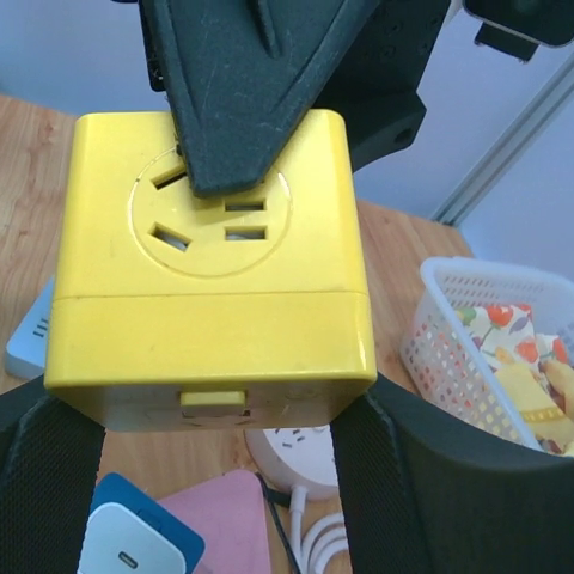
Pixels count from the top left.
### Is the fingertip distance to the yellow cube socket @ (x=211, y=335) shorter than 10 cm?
yes

